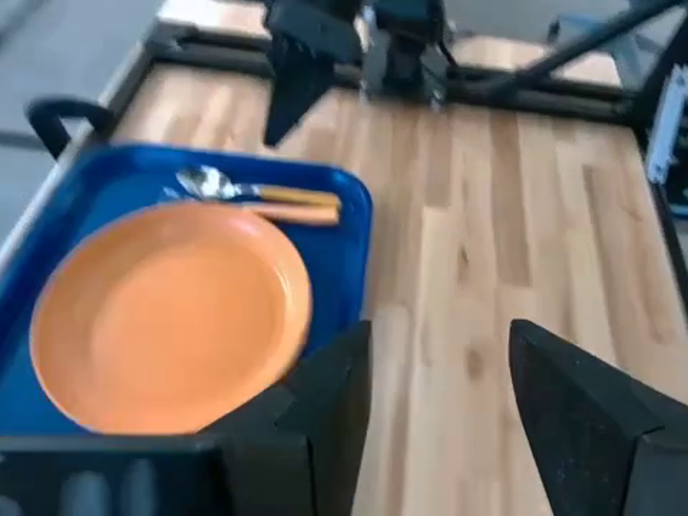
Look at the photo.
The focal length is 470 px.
Q: Straight-line distance, gripper fingertips to the plate at pixel (174, 307)? Answer in centimetres. Leave out the unit.
A: 44.3
